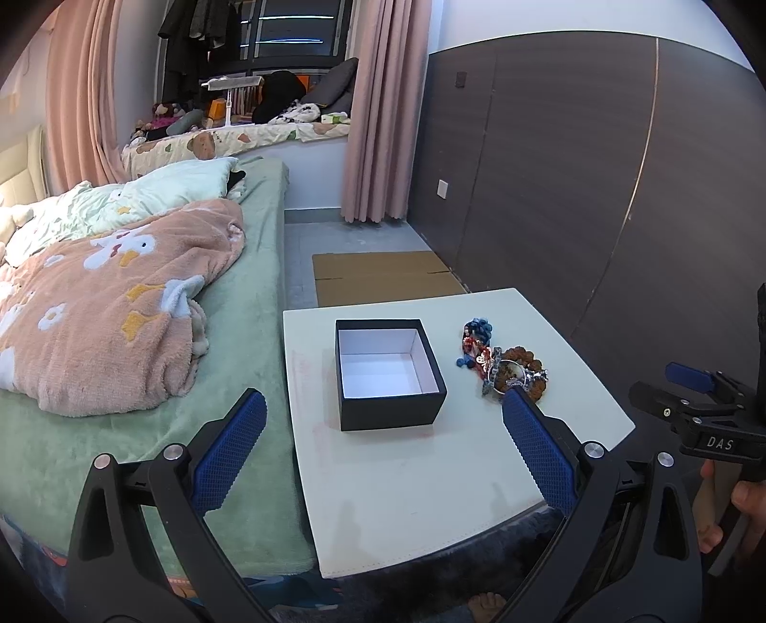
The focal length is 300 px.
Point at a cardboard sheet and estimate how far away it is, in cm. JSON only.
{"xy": [347, 278], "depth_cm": 136.3}
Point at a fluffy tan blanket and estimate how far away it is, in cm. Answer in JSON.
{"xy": [137, 358], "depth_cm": 25.2}
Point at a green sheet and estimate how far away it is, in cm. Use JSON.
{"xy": [245, 297], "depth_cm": 46.3}
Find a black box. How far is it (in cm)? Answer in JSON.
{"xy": [389, 377], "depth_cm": 36.1}
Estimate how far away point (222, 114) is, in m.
1.335
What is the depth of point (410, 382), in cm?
36.0
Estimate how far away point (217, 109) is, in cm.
129.3
